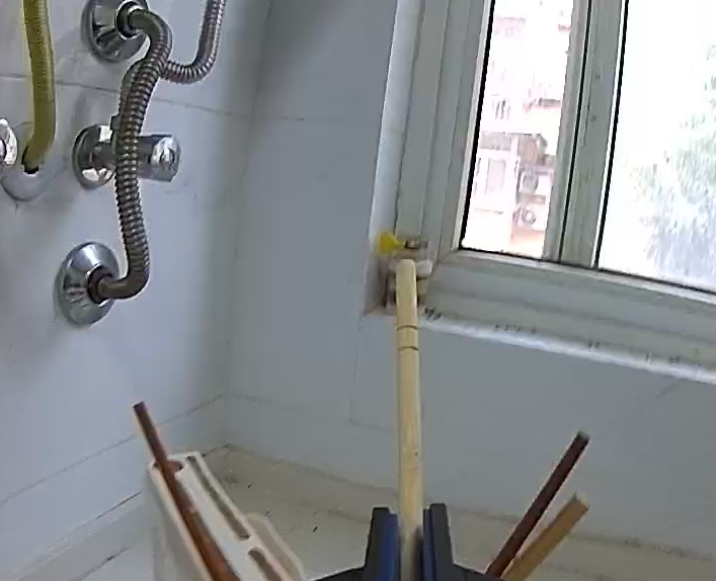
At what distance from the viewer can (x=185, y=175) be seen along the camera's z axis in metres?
0.555

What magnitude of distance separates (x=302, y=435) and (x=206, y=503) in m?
0.353

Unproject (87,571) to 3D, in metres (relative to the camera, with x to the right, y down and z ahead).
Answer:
(-0.240, 0.232, 0.462)

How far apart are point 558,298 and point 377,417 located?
0.718 feet

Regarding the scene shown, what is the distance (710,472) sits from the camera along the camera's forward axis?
49.2 centimetres

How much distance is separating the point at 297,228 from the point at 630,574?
479 millimetres

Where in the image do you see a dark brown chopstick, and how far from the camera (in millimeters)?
[184,501], 301 millimeters

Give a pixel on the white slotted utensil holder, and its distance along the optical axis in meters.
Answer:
(225, 572), 0.244 meters

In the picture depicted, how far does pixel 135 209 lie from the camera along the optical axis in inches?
15.32

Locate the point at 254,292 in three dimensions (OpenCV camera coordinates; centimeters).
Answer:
(-10.9, 0.0, 65.4)

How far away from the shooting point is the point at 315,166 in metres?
0.614

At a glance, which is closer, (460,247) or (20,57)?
(20,57)

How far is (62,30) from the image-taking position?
1.260ft

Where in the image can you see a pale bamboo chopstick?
[407,430]

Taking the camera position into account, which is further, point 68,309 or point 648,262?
point 648,262

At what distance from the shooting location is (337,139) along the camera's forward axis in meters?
0.602

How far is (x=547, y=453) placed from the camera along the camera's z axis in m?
0.552

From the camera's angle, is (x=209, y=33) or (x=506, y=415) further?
(x=506, y=415)

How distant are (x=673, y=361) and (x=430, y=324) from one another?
24.1 centimetres

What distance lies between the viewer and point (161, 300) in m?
0.551
